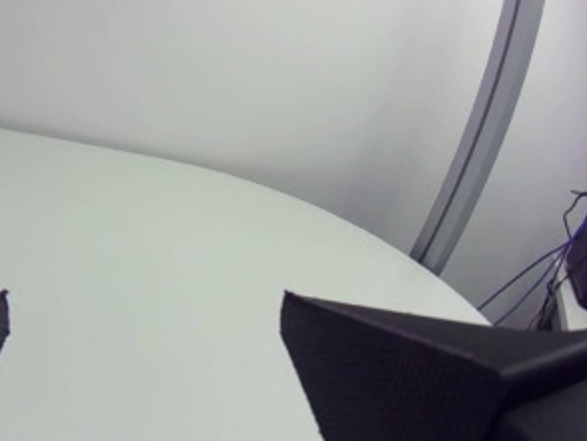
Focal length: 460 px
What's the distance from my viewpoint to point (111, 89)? Approximately 70.5 centimeters.
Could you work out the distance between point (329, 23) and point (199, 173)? About 35.8 centimeters, straight-line.
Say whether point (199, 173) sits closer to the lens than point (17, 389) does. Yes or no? no
